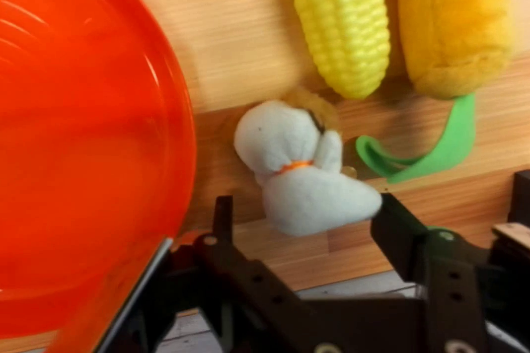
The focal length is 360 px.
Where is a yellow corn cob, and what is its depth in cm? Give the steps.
Position in the image: (349, 44)
Opposite edges: (308, 47), (390, 47)
Size in the image = 390 - 308 = 82 px
Real size ~ 3.2 cm
Depth = focal length * real size / size in the image = 360 * 3.2 / 82 = 14.0 cm
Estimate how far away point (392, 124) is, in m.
0.181
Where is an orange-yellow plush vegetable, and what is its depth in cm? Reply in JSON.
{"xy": [454, 40], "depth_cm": 13.6}
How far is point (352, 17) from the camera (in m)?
0.133
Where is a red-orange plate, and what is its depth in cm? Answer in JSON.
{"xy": [52, 144], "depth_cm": 16.6}
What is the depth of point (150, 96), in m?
0.162
